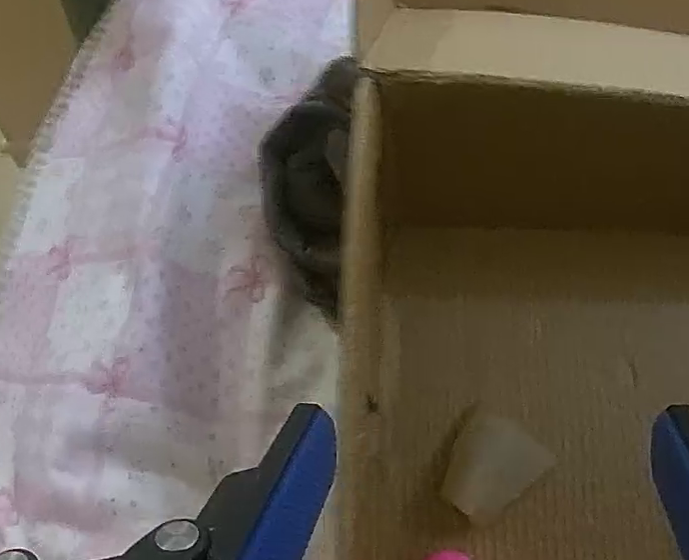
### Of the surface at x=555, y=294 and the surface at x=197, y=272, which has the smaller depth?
The surface at x=555, y=294.

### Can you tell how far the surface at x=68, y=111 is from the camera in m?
0.36 m.

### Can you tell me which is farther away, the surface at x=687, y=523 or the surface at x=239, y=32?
The surface at x=239, y=32.

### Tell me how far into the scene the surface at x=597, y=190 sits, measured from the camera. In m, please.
0.22 m.

